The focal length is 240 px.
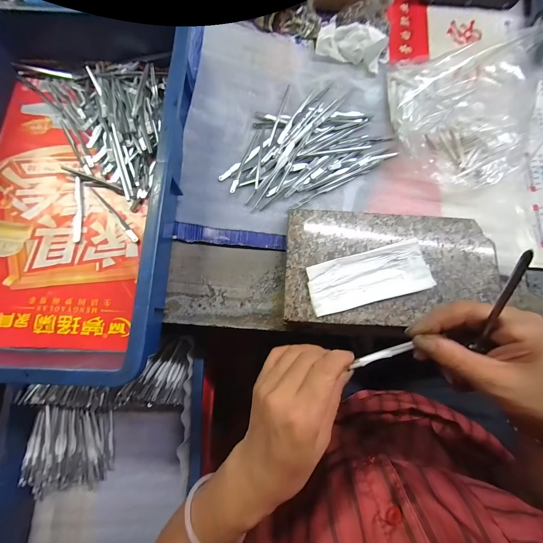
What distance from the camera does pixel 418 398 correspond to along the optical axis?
0.35 metres

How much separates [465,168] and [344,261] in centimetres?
23.1

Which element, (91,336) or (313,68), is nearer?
(91,336)

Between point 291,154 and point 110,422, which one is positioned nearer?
point 291,154

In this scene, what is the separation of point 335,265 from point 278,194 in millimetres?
124

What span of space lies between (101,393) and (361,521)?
1.272ft

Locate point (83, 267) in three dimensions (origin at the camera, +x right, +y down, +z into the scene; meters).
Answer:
(-0.232, -0.004, 0.300)

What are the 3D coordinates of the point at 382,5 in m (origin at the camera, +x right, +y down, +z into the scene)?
(0.168, -0.402, 0.368)

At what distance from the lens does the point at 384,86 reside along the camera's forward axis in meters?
0.37

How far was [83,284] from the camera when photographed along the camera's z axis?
29.7cm

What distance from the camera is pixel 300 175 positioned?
1.068 feet

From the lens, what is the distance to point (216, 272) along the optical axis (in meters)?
0.31

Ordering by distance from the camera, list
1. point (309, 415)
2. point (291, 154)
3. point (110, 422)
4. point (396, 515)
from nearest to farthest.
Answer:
1. point (309, 415)
2. point (396, 515)
3. point (291, 154)
4. point (110, 422)

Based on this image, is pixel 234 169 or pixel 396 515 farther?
pixel 234 169

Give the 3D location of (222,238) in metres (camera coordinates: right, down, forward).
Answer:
(-0.063, -0.043, 0.313)

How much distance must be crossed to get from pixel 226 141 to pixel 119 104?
0.15 metres

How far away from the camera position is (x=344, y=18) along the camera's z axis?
0.38 meters

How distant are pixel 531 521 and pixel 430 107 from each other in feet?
1.31

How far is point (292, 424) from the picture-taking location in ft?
0.56

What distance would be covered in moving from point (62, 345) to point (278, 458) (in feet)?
0.89

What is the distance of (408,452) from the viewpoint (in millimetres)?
290

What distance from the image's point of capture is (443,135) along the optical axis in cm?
35.1

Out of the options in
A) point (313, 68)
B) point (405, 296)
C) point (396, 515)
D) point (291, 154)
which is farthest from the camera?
point (313, 68)
